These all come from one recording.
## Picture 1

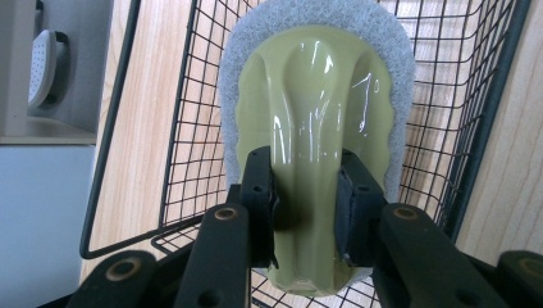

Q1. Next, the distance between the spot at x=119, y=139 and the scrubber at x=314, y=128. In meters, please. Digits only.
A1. 0.300

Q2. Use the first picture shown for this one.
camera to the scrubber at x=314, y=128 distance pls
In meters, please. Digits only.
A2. 0.085

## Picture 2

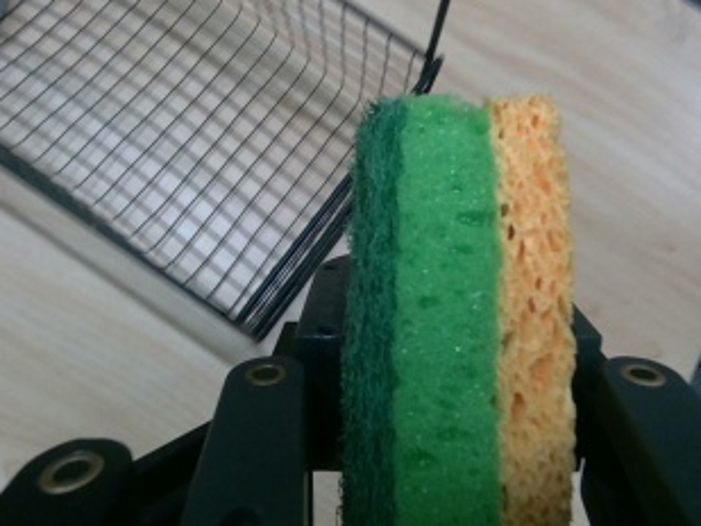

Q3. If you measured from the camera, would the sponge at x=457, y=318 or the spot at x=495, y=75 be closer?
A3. sponge at x=457, y=318

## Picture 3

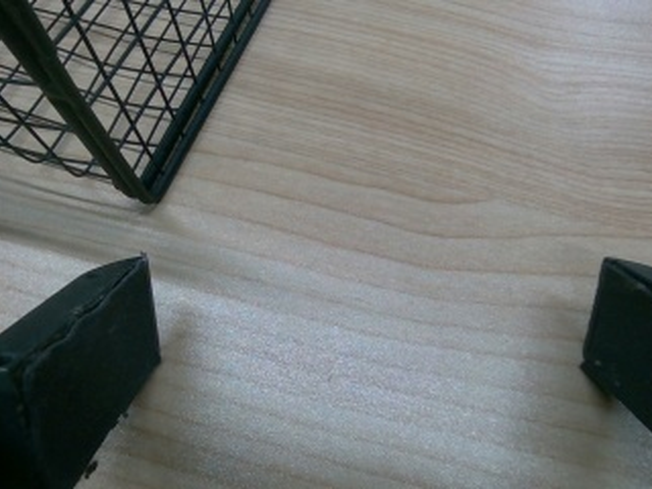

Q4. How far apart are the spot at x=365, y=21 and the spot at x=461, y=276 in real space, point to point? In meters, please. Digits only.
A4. 0.092

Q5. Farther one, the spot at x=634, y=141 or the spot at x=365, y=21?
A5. spot at x=365, y=21

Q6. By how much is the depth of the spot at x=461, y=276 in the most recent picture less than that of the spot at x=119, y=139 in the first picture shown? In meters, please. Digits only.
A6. 0.215

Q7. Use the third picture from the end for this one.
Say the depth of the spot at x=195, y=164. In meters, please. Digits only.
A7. 0.262

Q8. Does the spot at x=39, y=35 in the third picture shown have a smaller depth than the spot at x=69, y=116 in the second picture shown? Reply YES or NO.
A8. YES

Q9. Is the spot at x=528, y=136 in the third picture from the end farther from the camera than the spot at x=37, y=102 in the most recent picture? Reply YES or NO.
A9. YES

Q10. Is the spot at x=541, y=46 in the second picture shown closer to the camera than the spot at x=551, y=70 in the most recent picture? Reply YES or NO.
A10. NO

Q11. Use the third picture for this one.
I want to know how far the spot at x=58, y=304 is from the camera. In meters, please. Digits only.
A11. 0.067

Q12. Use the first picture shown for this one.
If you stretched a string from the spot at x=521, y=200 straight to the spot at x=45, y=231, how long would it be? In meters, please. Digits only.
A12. 1.487

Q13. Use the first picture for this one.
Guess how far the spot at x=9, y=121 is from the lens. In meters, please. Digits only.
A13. 0.988

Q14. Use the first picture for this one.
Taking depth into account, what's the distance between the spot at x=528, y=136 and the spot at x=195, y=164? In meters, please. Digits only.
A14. 0.240

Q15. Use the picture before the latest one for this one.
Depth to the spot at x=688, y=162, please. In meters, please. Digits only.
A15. 0.296

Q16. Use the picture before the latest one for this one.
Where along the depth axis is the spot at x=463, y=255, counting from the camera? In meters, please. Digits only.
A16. 0.061

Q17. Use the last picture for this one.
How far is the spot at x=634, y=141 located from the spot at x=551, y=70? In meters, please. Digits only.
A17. 0.032

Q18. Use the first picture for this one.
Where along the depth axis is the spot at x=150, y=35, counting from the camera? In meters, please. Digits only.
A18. 0.287

